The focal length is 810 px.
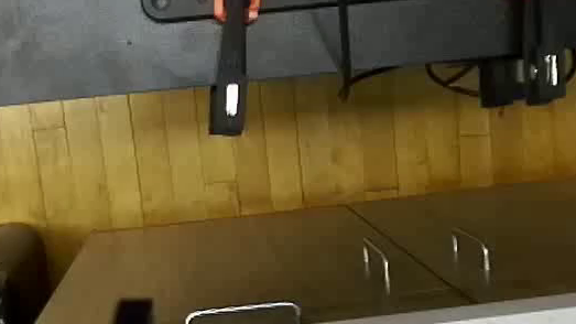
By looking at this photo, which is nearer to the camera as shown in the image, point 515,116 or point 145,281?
point 145,281

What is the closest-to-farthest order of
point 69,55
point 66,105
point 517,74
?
point 69,55, point 517,74, point 66,105

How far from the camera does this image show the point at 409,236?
3.618ft

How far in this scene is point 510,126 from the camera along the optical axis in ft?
4.981

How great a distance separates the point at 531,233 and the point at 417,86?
0.491 meters

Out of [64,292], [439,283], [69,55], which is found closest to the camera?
[69,55]

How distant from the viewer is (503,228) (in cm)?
109.8

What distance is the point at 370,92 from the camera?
1467 mm

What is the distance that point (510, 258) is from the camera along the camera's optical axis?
36.36 inches

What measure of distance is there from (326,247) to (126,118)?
0.501 m

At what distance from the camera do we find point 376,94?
1.470 meters

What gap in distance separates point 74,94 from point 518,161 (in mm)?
1149

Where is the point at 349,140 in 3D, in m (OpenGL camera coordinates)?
(0.108, 0.036, -1.469)

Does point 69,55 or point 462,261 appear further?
point 462,261

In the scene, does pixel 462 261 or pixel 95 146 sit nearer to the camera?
pixel 462 261

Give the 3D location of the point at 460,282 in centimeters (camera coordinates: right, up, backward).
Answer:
(17.6, -12.5, -83.8)

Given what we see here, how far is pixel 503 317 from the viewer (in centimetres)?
61.9

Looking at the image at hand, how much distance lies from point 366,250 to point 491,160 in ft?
1.845

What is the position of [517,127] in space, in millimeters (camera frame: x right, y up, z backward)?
(412, 59, -1521)

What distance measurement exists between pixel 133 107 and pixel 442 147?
1.831ft

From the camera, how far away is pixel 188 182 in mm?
1429

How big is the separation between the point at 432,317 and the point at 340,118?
860 mm

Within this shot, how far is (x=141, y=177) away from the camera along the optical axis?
141.6 centimetres
